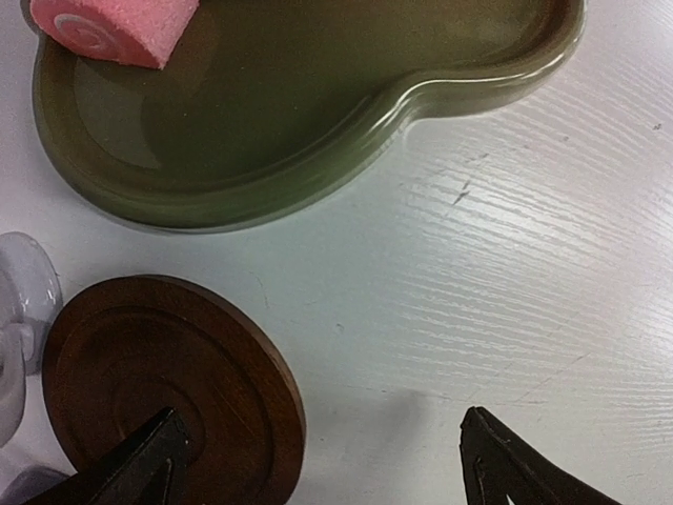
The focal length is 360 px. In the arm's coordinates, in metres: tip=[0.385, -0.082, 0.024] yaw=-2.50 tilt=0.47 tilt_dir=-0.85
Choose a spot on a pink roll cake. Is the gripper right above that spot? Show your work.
Pink roll cake: pixel (127, 32)
Spot straight below the gripper: (328, 400)
Error right in the image ~ -0.067 m
Error up in the image ~ 0.125 m
Image right, in the arm's axes = (cos(yaw), sin(yaw)) = (cos(-2.50), sin(-2.50)) = (-0.801, -0.598)
Image up, in the arm's axes = (-sin(yaw), cos(yaw)) = (0.598, -0.801)
Move = error right * image right + error up * image up = -0.067 * (-0.801, -0.598) + 0.125 * (0.598, -0.801) = (0.128, -0.060) m
Target = tip + move = (0.385, -0.082) + (0.128, -0.060) = (0.513, -0.142) m
Distance to move = sqrt(0.128**2 + (-0.060)**2) = 0.141 m
Lined up (within 0.02 m)? 0.141 >= 0.02, so no
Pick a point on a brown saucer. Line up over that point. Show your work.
Brown saucer: pixel (139, 346)
Spot straight below the gripper: (328, 400)
Error right in the image ~ -0.065 m
Error up in the image ~ 0.018 m
Image right, in the arm's axes = (cos(yaw), sin(yaw)) = (cos(-2.50), sin(-2.50)) = (-0.801, -0.598)
Image up, in the arm's axes = (-sin(yaw), cos(yaw)) = (0.598, -0.801)
Move = error right * image right + error up * image up = -0.065 * (-0.801, -0.598) + 0.018 * (0.598, -0.801) = (0.063, 0.024) m
Target = tip + move = (0.385, -0.082) + (0.063, 0.024) = (0.448, -0.058) m
Distance to move = sqrt(0.063**2 + 0.024**2) = 0.067 m
Already lined up (within 0.02 m)? 0.067 >= 0.02, so no
